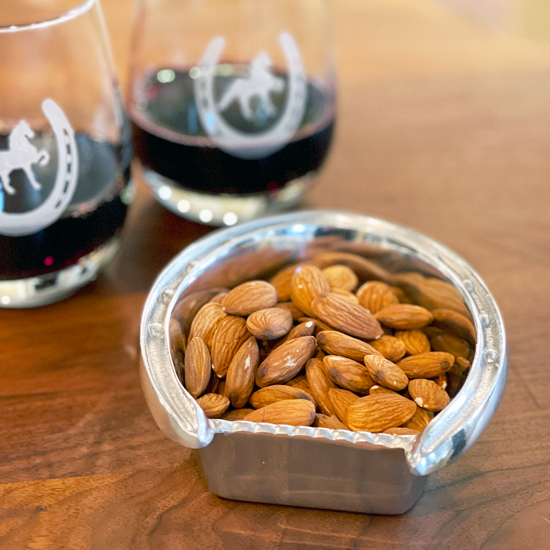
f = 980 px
**Question:** the horseshoe-shaped metal bowl, width
Report lengths in inches. Return JSON.
**Answer:** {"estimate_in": 5}

**Question:** Length of the dark red liquid at (214, 160)? Report lengths in inches. Return JSON.
**Answer:** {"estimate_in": 3}

**Question:** I need to know which is nearer the camera, the horseshoe-shaped metal bowl or the dark red liquid at (214, 160). Return JSON.
**Answer:** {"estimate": "horseshoe-shaped metal bowl"}

**Question:** how long is the pile of almonds actually, not in the image
Report lengths in inches. Return JSON.
**Answer:** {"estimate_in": 4}

